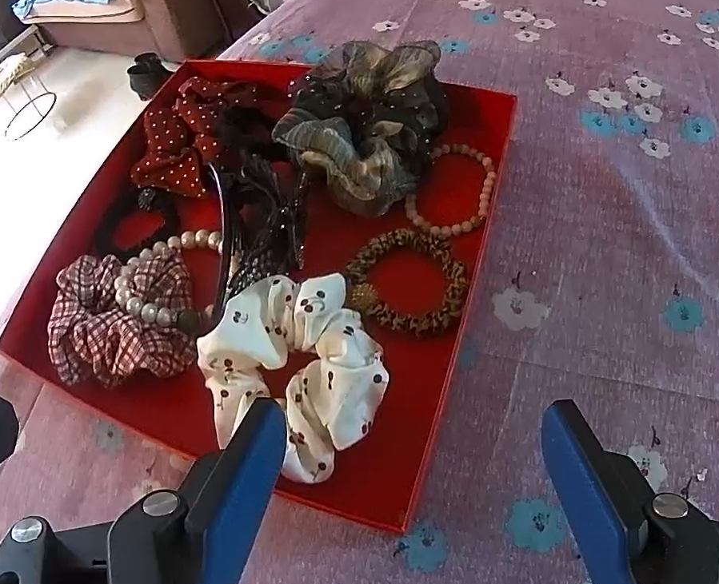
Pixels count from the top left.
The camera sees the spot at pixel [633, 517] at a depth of 0.067 m.
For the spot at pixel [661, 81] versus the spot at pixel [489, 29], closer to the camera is the spot at pixel [661, 81].
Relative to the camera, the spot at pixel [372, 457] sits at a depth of 0.203 m.
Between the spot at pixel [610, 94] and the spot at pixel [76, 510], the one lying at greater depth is the spot at pixel [610, 94].
